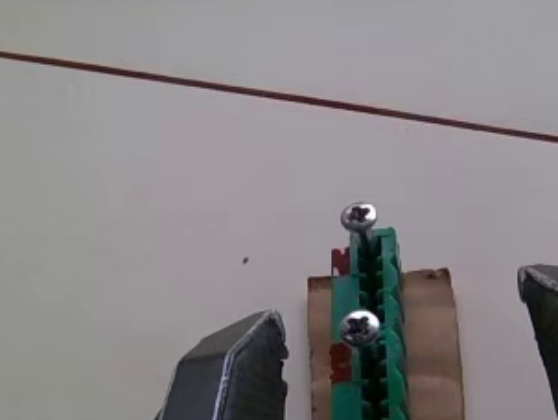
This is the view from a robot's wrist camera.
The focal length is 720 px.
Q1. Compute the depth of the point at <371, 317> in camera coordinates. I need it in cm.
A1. 11.7 centimetres.

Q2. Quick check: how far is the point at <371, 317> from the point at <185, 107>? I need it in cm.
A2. 9.4 centimetres.

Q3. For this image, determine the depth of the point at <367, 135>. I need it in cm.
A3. 17.2 centimetres.

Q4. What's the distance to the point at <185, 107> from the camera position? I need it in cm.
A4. 19.1 centimetres.

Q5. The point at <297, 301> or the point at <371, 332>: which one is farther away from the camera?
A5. The point at <297, 301>.

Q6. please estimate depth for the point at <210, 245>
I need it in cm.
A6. 16.1 centimetres.

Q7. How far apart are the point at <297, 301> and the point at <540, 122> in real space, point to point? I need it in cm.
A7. 7.0 centimetres.

